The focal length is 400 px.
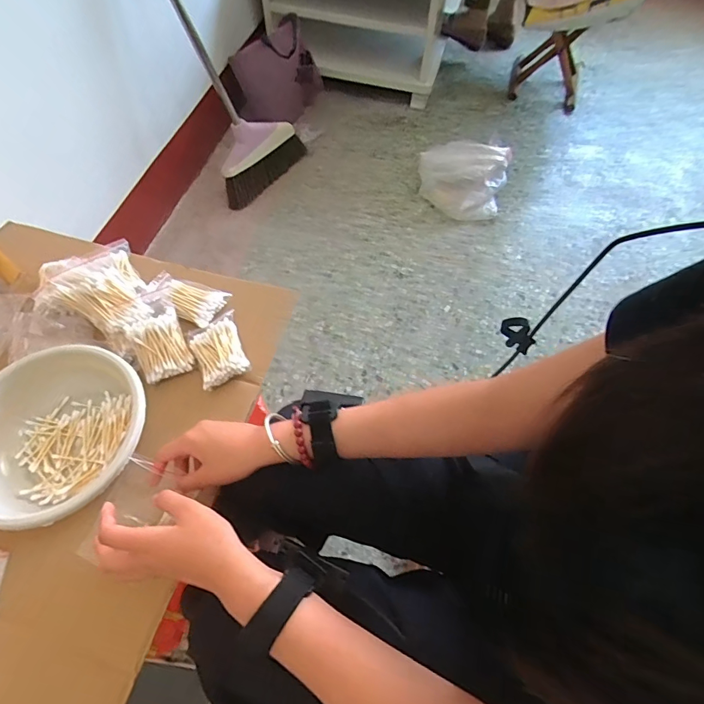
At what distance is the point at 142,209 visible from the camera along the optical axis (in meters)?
1.275

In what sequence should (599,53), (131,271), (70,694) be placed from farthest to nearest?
(599,53)
(131,271)
(70,694)

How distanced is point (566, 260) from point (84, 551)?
1333mm

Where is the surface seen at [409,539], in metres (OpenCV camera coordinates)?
(0.070, 0.226, 0.483)

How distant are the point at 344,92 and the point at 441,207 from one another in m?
0.710

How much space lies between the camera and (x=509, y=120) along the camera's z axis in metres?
1.548

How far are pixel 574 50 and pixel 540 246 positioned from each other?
1051 mm

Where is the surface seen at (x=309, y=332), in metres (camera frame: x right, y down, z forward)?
(-0.114, -0.054, 1.076)

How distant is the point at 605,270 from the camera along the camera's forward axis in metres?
1.221

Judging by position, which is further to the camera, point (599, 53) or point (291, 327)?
point (599, 53)

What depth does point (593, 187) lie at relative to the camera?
1403 mm

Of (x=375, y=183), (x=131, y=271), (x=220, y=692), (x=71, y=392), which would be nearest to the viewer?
(x=220, y=692)

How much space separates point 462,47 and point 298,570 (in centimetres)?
211.1

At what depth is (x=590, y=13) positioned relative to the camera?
4.301 ft

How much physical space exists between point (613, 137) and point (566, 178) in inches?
14.43

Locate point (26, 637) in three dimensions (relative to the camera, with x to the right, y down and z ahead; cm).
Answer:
(-32.5, 28.5, 39.9)

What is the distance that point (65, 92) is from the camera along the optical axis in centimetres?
102.4

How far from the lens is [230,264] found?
3.905 feet

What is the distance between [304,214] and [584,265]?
35.27 inches

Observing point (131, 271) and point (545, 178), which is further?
point (545, 178)

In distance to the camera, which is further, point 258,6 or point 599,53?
point 599,53

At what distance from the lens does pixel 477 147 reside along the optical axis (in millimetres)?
1270

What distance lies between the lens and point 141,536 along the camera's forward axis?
33.0 cm
